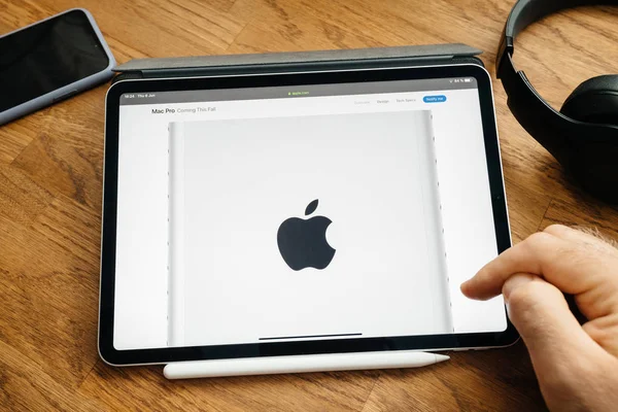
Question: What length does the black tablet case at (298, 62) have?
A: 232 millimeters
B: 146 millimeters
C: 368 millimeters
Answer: A

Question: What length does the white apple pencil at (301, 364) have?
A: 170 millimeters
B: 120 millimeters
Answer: A

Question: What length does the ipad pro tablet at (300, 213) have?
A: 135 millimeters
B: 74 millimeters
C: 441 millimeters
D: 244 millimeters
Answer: D

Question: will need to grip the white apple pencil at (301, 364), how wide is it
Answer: 10 millimeters

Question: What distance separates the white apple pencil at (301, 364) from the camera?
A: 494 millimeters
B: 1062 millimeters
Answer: A

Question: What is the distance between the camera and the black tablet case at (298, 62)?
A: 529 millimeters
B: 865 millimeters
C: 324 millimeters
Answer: A

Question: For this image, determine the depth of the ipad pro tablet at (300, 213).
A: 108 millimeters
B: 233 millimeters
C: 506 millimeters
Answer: C

